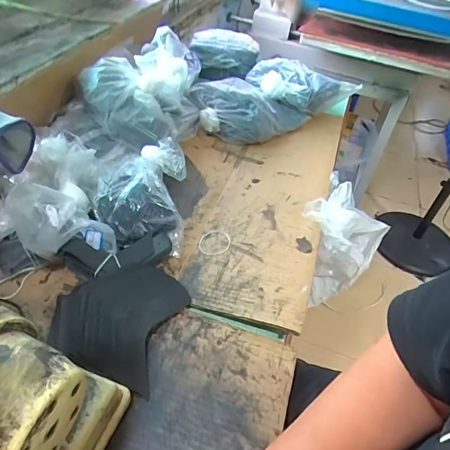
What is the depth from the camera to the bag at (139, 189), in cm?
64.8
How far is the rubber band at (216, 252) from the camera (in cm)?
63.8
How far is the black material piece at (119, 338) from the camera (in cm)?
51.0
